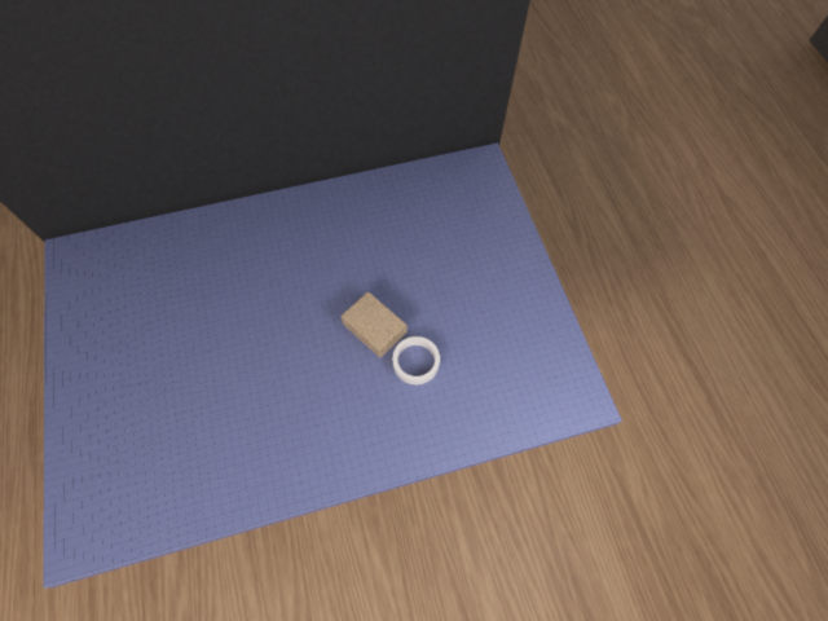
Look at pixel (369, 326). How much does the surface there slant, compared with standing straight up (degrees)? 90
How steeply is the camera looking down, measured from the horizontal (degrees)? 64
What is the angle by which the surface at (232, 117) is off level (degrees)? 90
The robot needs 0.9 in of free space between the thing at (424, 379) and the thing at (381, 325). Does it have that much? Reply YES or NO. NO.
